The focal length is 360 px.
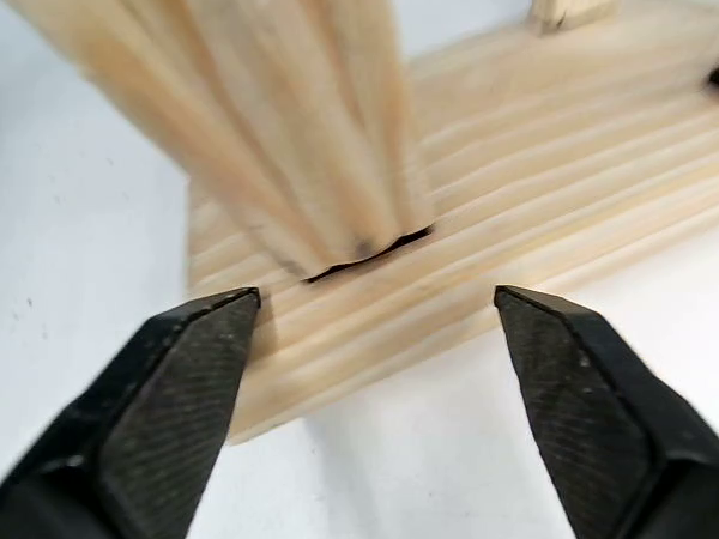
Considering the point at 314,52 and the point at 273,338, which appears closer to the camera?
the point at 314,52

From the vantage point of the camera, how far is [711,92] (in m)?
0.14

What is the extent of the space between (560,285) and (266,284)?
0.303ft

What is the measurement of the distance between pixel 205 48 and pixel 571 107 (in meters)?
0.14

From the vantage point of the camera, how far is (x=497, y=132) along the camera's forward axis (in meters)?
0.14

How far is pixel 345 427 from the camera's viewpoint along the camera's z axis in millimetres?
127

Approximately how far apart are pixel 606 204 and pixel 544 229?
2.2 cm

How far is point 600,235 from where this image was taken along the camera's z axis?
4.31 inches

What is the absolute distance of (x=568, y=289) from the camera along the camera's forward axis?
0.11 metres

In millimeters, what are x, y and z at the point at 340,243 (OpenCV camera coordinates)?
(-5, -7, 106)

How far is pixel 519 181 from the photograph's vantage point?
0.13 m

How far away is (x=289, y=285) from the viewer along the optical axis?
0.382 ft

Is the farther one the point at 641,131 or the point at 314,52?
the point at 641,131

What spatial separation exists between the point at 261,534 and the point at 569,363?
11.3cm

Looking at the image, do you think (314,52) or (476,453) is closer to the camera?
(314,52)

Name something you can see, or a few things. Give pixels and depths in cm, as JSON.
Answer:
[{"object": "upright leg", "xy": [281, 128], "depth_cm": 7.9}]

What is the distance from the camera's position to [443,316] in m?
0.11

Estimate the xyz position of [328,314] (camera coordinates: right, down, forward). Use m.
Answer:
(-0.009, 0.013, 0.108)
